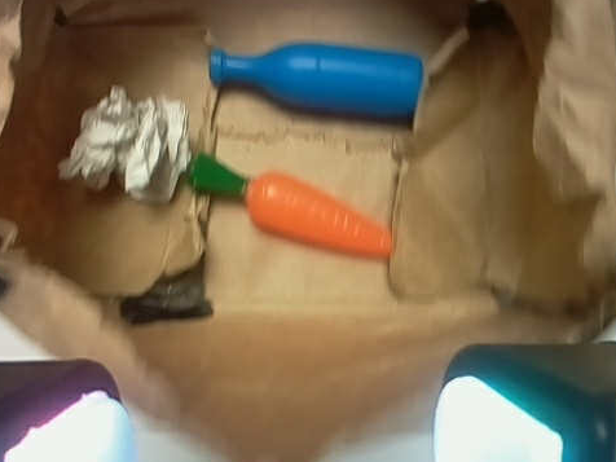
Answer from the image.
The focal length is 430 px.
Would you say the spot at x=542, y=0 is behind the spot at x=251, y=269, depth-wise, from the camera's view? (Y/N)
N
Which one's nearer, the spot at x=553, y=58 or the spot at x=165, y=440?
The spot at x=553, y=58
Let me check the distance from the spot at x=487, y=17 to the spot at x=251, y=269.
18.5 cm
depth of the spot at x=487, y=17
23.1 cm
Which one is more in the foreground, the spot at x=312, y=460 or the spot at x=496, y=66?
The spot at x=312, y=460
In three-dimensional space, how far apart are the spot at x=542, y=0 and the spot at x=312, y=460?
17.1 cm
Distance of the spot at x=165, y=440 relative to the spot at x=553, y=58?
24.7 cm
